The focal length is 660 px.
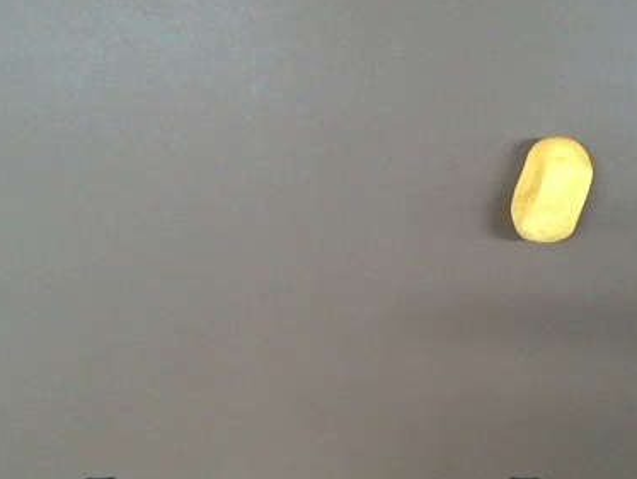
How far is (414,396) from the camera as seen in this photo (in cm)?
64.3

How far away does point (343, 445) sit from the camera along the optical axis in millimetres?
658

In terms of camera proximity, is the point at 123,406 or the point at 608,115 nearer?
the point at 608,115

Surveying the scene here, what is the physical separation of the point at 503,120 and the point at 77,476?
1.818 ft

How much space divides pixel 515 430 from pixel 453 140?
29.3 cm

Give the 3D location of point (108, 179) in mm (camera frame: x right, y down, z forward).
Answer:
(-194, -54, 624)

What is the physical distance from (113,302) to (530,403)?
420 mm

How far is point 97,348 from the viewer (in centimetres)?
65.8

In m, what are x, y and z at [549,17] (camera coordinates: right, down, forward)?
(0.199, -0.191, 0.567)

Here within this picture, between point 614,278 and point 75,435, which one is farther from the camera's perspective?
point 75,435

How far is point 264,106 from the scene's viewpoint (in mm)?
601

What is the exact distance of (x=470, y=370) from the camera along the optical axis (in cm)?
63.3

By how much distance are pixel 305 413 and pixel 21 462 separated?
0.997 feet

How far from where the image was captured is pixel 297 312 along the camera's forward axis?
2.084 ft

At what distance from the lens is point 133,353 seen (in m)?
0.656

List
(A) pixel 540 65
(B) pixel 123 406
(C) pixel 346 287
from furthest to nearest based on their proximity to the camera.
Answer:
(B) pixel 123 406 → (C) pixel 346 287 → (A) pixel 540 65

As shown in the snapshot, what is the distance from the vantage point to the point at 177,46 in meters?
0.597

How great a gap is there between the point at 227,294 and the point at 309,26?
25.6cm

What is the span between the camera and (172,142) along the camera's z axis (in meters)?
0.613

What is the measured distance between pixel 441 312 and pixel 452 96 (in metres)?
0.201

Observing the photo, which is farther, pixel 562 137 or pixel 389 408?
pixel 389 408

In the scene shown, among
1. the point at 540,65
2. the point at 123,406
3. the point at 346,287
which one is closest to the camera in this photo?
the point at 540,65

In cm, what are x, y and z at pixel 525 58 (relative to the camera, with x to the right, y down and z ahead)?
(18.1, -15.8, 57.5)
